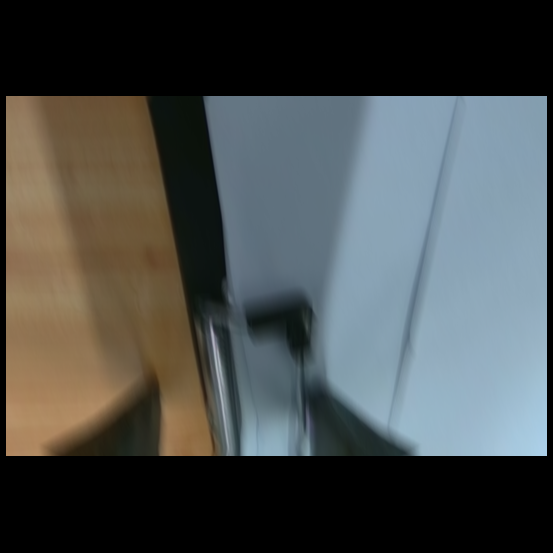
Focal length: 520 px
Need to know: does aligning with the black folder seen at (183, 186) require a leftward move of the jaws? yes
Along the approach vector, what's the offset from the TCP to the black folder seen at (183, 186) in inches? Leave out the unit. 0.4
